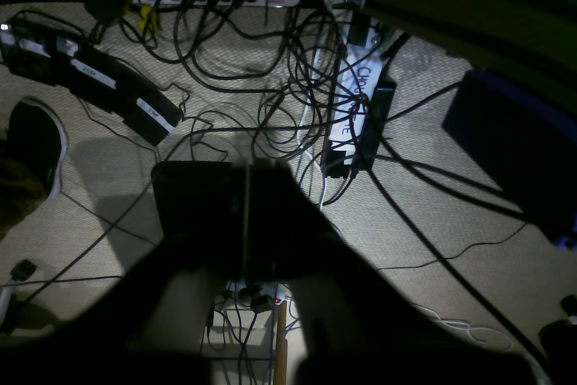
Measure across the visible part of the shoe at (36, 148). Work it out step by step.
Physical size ≈ 15.5 cm
Opposite edges: (6, 143), (65, 153)
Apparent size = √((65 - 6)² + (153 - 143)²) = 60 px
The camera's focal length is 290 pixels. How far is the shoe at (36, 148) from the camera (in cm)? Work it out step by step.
Depth = focal length · physical size / apparent size = 290 · 15.5 / 60 = 74.9 cm
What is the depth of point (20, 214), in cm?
71.1
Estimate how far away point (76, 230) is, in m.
1.008
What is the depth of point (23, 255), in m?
1.131
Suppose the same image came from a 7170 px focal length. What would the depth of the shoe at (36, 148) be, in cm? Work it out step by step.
Depth = focal length · physical size / apparent size = 7170 · 15.5 / 60 = 1852.2 cm
